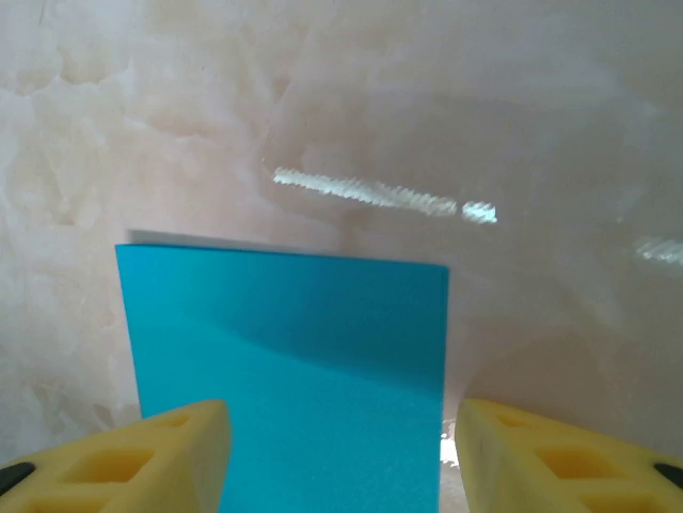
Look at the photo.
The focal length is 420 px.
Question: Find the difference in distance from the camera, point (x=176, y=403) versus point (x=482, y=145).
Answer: Roughly 5.0cm farther from the camera.

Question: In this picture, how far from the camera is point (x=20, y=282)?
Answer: 15.4cm, roughly.

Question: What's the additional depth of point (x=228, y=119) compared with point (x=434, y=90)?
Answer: by 2.0cm

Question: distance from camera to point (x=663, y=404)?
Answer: Approximately 7.8cm.

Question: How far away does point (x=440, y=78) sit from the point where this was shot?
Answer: I'd estimate 8.2cm.

